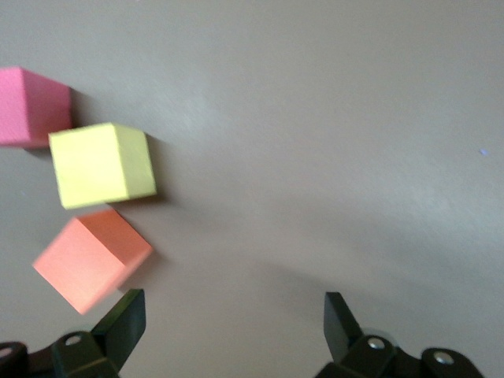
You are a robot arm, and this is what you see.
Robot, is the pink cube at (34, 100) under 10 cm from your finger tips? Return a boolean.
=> False
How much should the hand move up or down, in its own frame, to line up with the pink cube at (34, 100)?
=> 13.4 cm up
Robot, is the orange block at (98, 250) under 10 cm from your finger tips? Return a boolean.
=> False
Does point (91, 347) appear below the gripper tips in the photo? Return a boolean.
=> True
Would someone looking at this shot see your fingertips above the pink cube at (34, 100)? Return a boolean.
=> False
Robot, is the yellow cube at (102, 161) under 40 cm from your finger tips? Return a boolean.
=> True
